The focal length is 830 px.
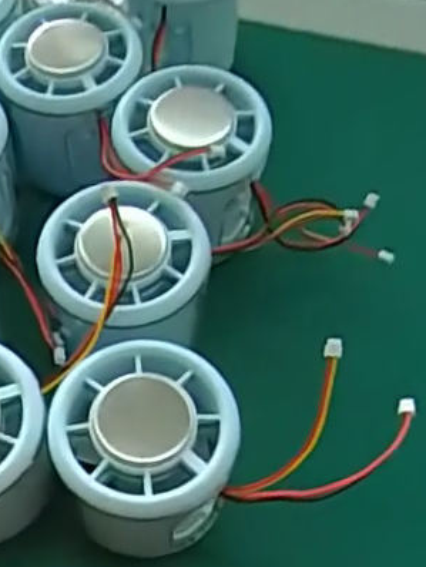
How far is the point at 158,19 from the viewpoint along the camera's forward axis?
1.191ft

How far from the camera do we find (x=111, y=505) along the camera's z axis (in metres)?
0.233

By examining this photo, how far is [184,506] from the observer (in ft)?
0.772

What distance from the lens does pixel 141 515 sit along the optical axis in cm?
23.3

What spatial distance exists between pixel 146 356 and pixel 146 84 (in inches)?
4.38

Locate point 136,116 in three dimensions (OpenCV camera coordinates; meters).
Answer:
(-0.029, -0.061, 0.315)

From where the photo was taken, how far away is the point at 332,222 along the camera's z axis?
1.091 ft

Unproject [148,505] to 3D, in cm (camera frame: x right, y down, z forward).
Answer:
(-1.8, 6.3, 23.2)

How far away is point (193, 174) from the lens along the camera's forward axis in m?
0.296

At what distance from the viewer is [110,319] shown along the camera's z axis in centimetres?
26.5

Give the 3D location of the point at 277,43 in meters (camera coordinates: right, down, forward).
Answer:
(0.029, -0.113, 0.420)

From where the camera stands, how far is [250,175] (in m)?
0.306

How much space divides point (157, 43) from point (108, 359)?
16.7cm

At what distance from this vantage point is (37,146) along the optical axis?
33.5 cm

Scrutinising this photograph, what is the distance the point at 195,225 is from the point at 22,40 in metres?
0.113

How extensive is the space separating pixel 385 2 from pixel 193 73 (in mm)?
172

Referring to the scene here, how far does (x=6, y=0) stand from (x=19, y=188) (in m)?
0.074
